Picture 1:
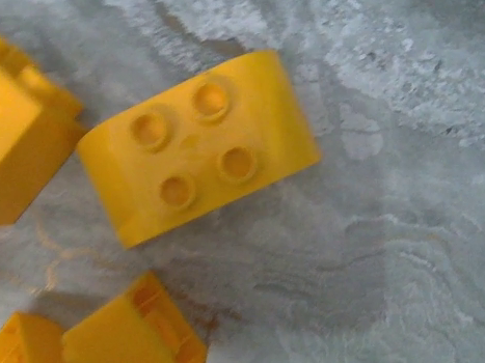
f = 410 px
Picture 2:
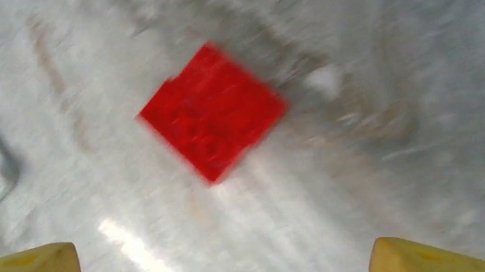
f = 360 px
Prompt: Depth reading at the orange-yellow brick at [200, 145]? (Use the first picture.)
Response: The distance between the lens and the orange-yellow brick at [200, 145] is 3.9 in.

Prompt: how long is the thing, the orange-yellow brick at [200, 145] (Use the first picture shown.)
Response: Based on the photo, the length of the orange-yellow brick at [200, 145] is estimated at 2.3 in.

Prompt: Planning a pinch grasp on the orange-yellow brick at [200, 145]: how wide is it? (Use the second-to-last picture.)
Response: A gripper closing on the orange-yellow brick at [200, 145] needs an opening of about 1.2 in.

